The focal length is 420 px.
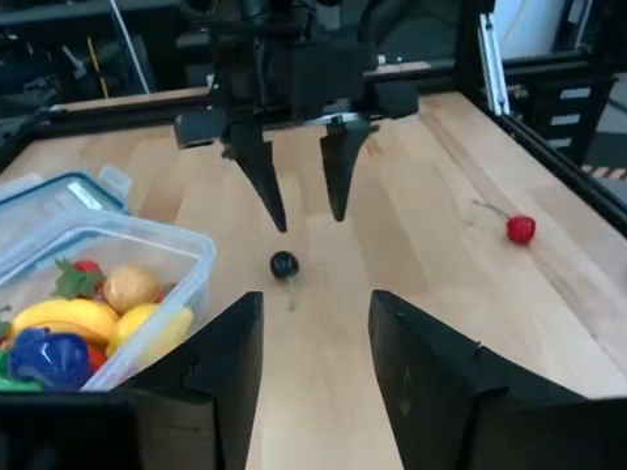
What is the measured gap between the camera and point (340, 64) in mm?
256

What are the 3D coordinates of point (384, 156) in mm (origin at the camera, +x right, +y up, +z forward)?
(89, 100, 546)

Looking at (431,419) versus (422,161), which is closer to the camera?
(431,419)

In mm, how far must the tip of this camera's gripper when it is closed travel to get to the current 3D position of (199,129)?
207

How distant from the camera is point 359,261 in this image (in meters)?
0.39

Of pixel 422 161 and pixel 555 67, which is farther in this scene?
pixel 555 67

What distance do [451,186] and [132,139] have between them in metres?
0.47

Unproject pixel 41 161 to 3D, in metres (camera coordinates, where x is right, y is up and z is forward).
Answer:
(-0.405, 0.110, 0.594)

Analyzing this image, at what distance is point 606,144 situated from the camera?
2.17m

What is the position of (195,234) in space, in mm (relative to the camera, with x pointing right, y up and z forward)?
(-89, 0, 311)

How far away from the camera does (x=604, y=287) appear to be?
34.9 cm

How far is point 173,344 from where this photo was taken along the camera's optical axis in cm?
28.4

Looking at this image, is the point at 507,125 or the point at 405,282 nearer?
the point at 405,282

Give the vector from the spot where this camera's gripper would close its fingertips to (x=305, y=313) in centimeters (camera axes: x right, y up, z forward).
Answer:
(-0.8, -4.3, 22.8)

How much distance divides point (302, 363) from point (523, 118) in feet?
2.09

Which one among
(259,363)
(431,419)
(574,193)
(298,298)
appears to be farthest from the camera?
(574,193)

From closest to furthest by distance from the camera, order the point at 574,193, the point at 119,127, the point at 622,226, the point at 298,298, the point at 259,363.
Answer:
the point at 259,363
the point at 298,298
the point at 622,226
the point at 574,193
the point at 119,127

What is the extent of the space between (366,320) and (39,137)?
0.64m

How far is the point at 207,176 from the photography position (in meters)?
0.53

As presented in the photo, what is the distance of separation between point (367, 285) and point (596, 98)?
602mm

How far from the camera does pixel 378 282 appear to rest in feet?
1.19

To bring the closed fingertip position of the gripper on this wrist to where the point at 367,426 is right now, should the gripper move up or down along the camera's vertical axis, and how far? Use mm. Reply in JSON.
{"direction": "down", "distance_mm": 97}

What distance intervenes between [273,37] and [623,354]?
1.038 ft

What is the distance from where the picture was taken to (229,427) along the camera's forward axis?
0.07m

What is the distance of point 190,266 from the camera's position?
1.071ft

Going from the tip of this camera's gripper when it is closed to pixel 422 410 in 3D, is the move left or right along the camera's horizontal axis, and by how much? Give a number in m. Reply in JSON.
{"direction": "right", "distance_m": 0.019}

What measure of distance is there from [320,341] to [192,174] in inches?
12.45
